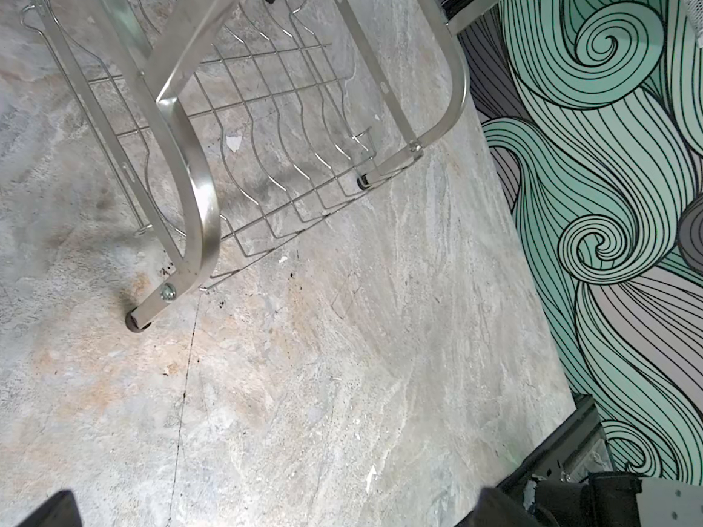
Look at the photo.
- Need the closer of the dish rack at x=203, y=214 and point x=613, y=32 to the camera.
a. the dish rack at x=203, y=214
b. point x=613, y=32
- a
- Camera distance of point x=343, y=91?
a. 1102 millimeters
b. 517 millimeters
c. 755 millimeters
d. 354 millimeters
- b
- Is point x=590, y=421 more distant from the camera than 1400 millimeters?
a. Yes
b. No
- b
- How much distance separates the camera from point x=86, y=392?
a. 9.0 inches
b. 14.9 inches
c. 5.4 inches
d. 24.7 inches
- a
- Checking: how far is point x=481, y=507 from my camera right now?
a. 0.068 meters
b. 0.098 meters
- b
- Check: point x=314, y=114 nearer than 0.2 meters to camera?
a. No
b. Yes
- a
